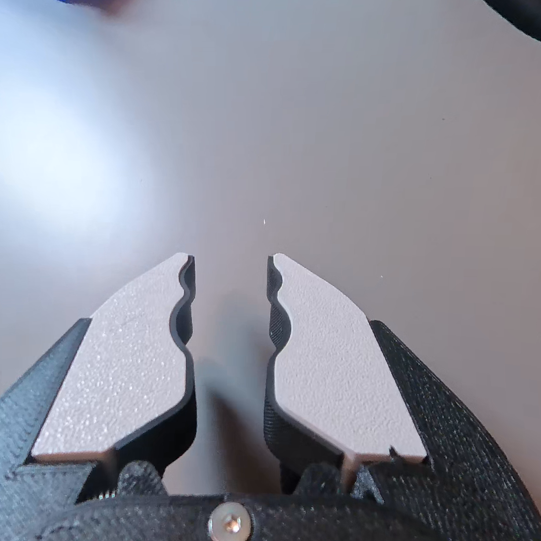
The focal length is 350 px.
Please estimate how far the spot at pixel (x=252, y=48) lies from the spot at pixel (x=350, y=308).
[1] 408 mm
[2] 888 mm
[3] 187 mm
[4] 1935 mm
3
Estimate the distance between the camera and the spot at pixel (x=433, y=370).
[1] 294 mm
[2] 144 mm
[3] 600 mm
2
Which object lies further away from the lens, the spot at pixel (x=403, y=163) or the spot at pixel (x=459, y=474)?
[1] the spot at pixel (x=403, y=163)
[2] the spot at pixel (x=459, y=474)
1
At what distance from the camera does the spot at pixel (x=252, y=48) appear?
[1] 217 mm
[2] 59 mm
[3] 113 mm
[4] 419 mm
1
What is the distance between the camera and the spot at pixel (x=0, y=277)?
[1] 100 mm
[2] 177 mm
2
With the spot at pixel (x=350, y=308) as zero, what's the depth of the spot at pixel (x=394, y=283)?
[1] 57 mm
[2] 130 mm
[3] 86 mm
1
